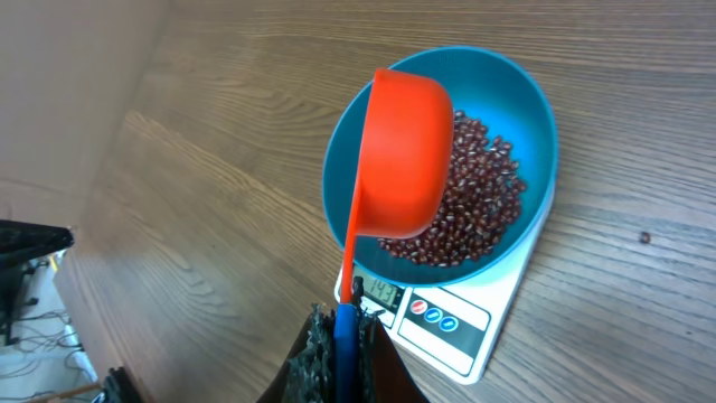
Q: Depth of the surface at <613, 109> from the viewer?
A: 27.8 cm.
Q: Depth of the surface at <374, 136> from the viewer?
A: 11.7 cm.
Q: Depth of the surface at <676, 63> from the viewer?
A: 26.3 cm.
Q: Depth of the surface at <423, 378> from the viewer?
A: 31.0 cm.
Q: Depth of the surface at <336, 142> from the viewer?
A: 29.5 cm.
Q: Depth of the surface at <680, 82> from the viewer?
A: 25.9 cm.
